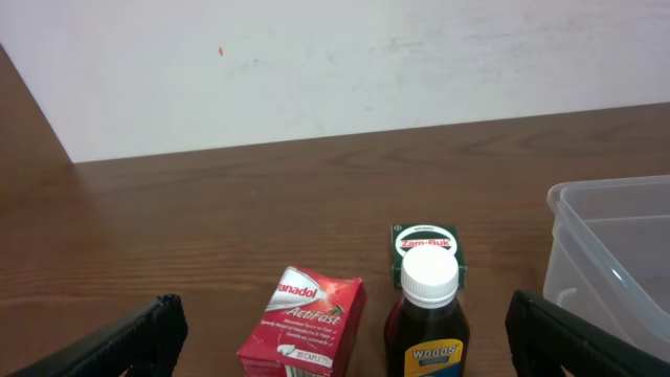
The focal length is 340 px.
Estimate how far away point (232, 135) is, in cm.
62.1
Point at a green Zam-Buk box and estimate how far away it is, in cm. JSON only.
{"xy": [410, 236], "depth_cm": 32.8}
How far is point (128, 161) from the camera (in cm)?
64.4
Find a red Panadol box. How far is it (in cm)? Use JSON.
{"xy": [298, 345], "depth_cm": 23.5}
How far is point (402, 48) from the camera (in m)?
0.534
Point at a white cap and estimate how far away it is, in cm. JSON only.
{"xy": [429, 272], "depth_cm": 17.8}
